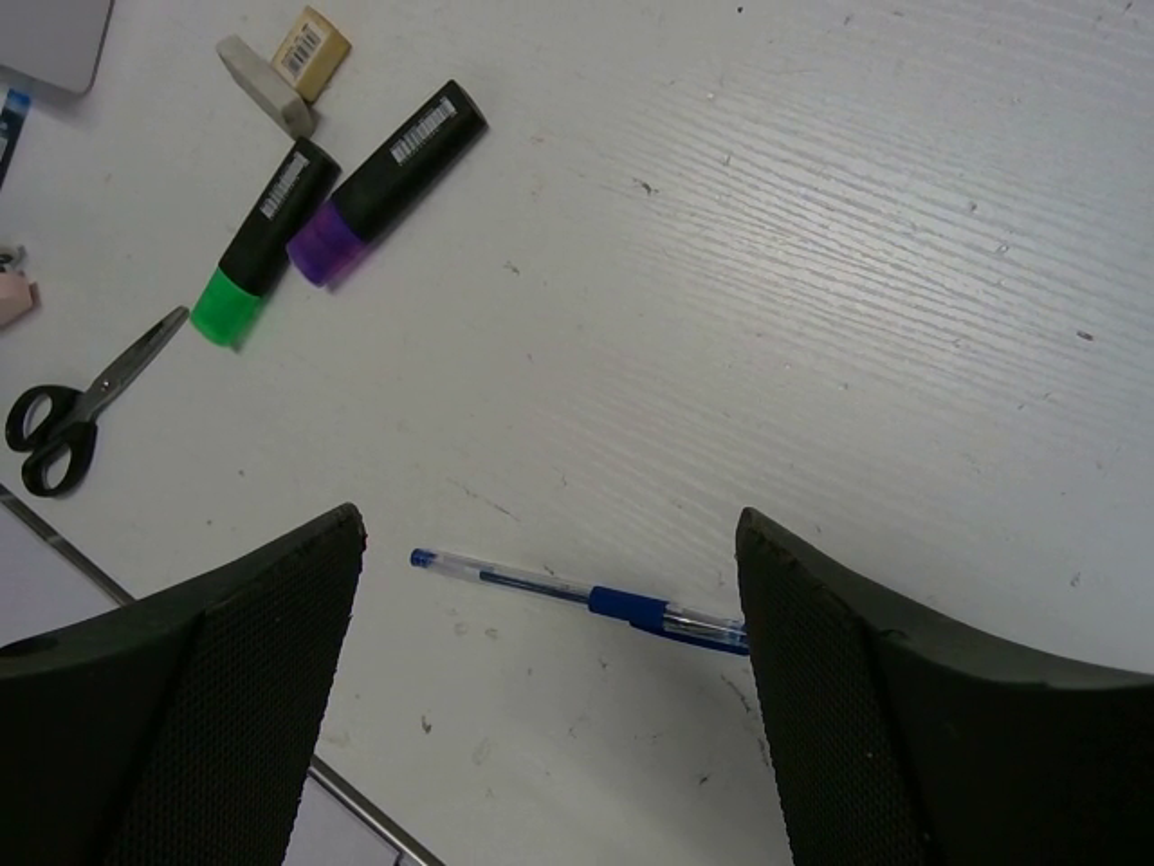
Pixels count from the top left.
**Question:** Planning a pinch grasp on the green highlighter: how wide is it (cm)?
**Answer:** 2.5 cm.

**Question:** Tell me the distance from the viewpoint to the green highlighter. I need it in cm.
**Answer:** 32.8 cm.

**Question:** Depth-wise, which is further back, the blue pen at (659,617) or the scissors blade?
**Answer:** The scissors blade.

